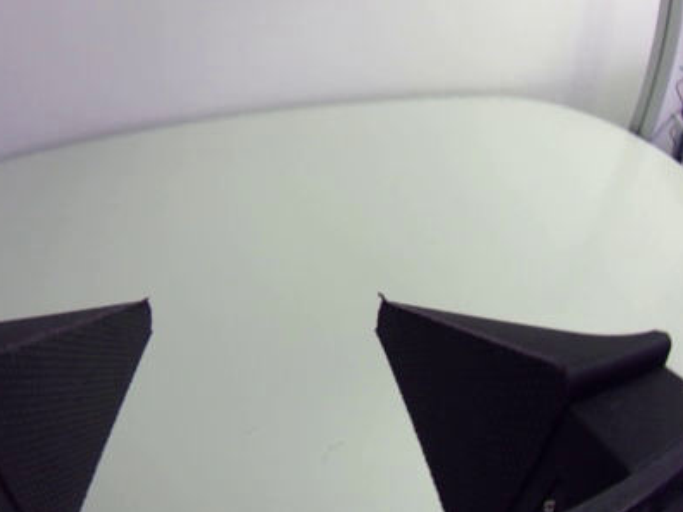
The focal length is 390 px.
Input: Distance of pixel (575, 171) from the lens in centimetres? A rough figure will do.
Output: roughly 59 cm
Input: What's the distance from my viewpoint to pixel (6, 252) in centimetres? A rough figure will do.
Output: roughly 35 cm
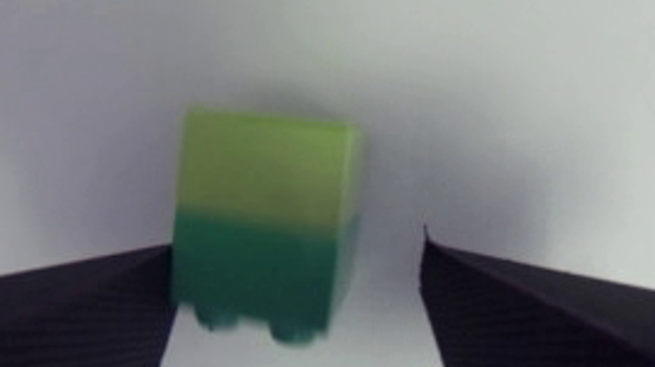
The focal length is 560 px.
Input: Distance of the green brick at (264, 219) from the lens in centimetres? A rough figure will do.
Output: roughly 10 cm
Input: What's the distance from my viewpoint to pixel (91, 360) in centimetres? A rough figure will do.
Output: roughly 8 cm
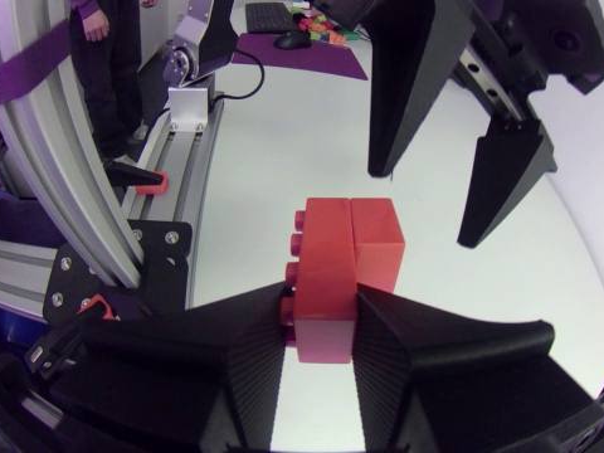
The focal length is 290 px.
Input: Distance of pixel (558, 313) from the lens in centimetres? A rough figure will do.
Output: roughly 33 cm
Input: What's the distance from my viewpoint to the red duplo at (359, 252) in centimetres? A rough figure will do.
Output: roughly 12 cm
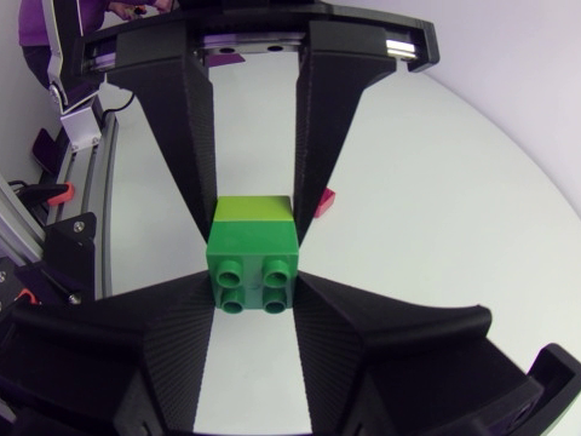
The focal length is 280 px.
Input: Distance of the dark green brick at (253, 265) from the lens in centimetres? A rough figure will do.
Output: roughly 9 cm
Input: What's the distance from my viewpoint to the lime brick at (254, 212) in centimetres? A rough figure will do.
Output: roughly 11 cm
